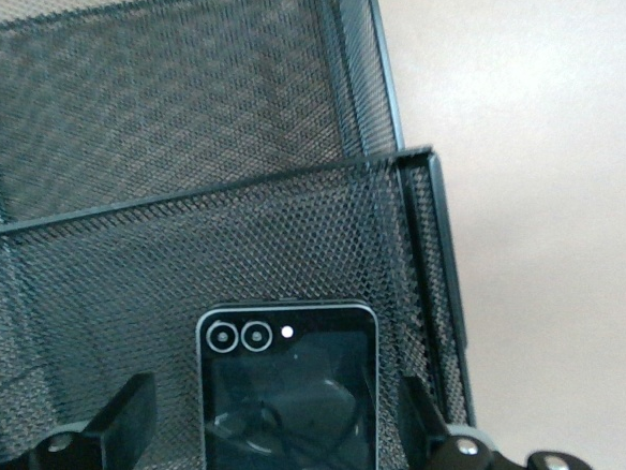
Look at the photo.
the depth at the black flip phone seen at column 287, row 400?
Roughly 167 millimetres.
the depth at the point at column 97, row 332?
Roughly 288 millimetres.
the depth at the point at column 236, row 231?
Roughly 295 millimetres.
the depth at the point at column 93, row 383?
Roughly 291 millimetres.
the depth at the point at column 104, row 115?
Roughly 276 millimetres.
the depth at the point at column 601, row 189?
Roughly 323 millimetres.
